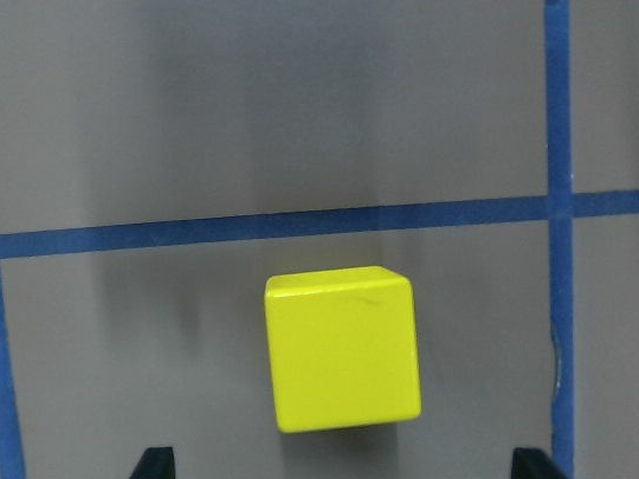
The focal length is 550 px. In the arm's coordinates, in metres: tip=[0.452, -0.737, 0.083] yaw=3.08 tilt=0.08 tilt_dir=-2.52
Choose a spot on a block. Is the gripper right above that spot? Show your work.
Block: pixel (342, 336)
Spot straight below the gripper: (322, 383)
Error right in the picture ≈ 0.006 m
Error up in the picture ≈ 0.016 m
Picture right, in the arm's axes = (cos(yaw), sin(yaw)) = (cos(3.08), sin(3.08)) = (-0.998, 0.062)
Picture up, in the arm's axes = (-sin(yaw), cos(yaw)) = (-0.062, -0.998)
Move = error right × picture right + error up × picture up = 0.006 × (-0.998, 0.062) + 0.016 × (-0.062, -0.998) = (-0.007, -0.016) m
Target = tip + move = (0.452, -0.737) + (-0.007, -0.016) = (0.445, -0.753) m
Length of the move = √((-0.007)² + (-0.016)²) = 0.017 m
Lined up (within 0.02 m)? 0.017 < 0.02, so yes
